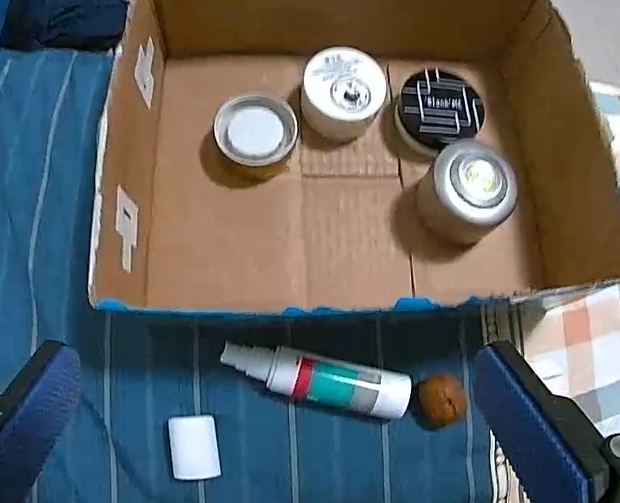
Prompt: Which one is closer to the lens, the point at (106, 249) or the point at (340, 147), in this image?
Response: Looks like the point at (106, 249).

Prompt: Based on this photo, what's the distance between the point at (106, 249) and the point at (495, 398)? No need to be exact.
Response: That's roughly 9 inches.

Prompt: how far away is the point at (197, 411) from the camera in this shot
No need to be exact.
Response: Around 13 inches.

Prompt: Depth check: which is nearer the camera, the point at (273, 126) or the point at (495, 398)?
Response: The point at (495, 398), by the look of it.

